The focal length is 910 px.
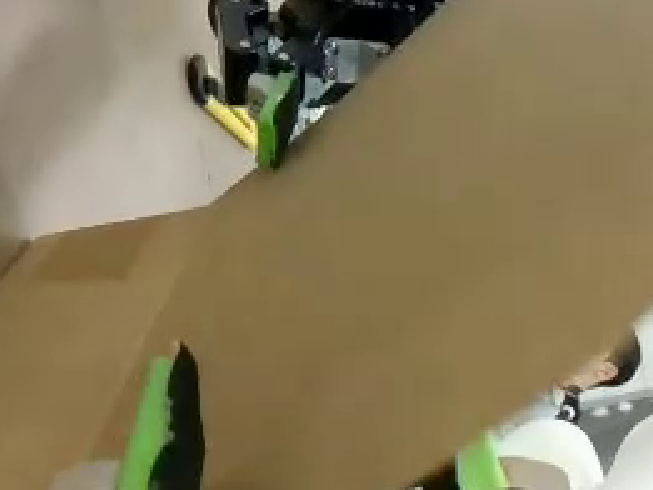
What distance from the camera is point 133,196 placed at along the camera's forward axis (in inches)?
19.85

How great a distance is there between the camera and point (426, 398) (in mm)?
138

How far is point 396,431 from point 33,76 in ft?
1.07

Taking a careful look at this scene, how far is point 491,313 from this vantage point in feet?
0.48

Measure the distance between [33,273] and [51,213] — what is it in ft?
0.21

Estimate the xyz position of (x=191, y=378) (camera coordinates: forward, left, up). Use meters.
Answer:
(0.157, 0.023, -0.024)

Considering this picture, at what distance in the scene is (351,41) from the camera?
38.6 cm

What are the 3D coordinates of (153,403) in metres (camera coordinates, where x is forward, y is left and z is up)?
(0.135, 0.026, -0.025)

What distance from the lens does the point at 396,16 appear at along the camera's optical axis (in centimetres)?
39.7

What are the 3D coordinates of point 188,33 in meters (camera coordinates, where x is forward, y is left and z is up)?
(0.639, 0.100, 0.153)

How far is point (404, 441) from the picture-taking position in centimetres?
13.2

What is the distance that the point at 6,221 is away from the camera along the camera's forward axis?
365 mm

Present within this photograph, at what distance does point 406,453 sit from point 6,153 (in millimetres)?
293

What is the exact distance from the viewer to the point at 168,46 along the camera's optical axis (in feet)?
1.96

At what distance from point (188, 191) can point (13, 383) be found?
1.109 feet

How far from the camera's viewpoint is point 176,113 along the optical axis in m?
0.59
